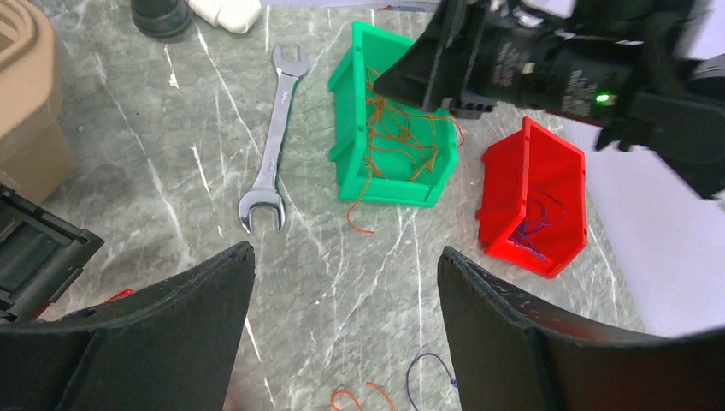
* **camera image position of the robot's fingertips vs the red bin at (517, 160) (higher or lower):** Lower.
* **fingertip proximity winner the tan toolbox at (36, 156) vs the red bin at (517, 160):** The tan toolbox.
